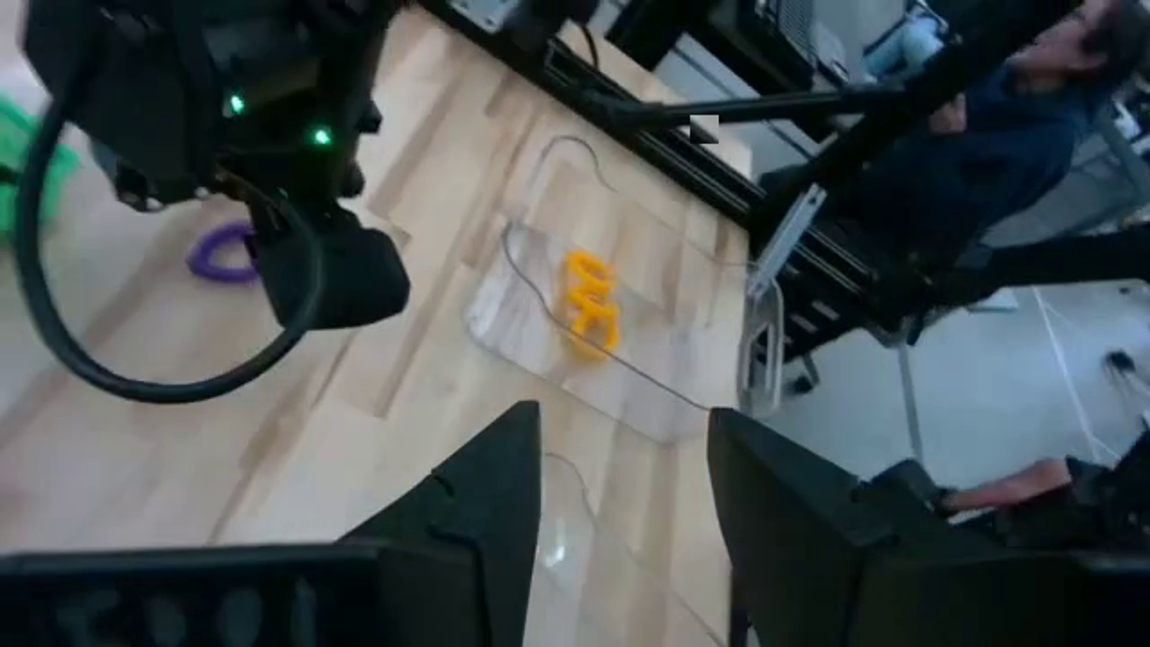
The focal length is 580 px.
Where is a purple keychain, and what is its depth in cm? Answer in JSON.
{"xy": [229, 234], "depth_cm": 39.5}
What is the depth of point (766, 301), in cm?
72.1
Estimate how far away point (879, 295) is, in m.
0.81
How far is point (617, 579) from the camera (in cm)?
44.1
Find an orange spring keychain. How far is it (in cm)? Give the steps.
Location: (588, 311)
Endpoints: (560, 306), (614, 302)
Span in the image = sqrt((614 - 560)**2 + (306 - 302)**2) = 54 px
Real span ~ 5.3 cm
Distance from the camera = focal length * real span / span in the image = 580 * 5.3 / 54 = 56.9 cm
